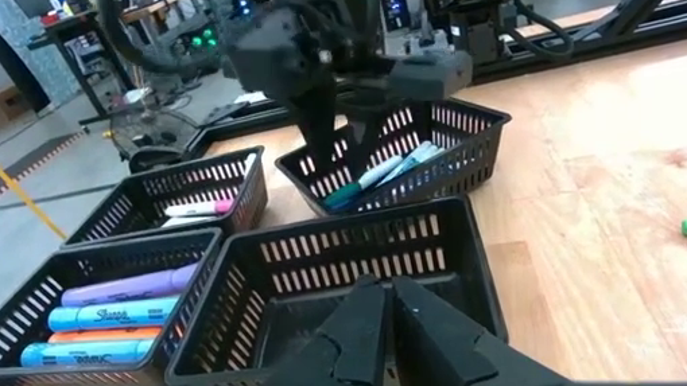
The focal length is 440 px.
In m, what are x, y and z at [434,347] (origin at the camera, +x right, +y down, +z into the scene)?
(0.015, 0.025, 0.069)

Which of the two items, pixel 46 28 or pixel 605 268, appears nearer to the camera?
pixel 605 268

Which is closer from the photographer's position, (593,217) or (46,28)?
(593,217)

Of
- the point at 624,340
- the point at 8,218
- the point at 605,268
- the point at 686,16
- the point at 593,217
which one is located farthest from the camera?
the point at 8,218

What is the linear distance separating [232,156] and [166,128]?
198.2 centimetres

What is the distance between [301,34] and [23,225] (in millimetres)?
3204

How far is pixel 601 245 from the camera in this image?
0.261 m

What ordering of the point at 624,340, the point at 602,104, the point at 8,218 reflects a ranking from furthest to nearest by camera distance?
the point at 8,218
the point at 602,104
the point at 624,340

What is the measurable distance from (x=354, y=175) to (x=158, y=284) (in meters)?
0.162

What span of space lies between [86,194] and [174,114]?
1.197 m

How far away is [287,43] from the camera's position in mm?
234

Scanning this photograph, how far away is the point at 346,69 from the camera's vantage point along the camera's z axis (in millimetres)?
283

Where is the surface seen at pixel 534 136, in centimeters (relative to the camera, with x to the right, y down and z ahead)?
(16.6, -4.9, 38.3)

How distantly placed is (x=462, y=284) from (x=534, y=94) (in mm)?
270

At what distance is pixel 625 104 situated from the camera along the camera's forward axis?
0.387m

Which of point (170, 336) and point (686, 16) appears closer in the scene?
point (170, 336)

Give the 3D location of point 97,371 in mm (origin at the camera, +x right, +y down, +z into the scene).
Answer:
(-130, 94, 222)

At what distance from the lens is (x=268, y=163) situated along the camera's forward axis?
48.7 cm

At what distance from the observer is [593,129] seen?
0.367m

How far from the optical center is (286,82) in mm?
247

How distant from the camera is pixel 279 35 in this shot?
23.7 cm

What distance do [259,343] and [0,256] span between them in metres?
2.905

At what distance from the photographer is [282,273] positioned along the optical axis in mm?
294
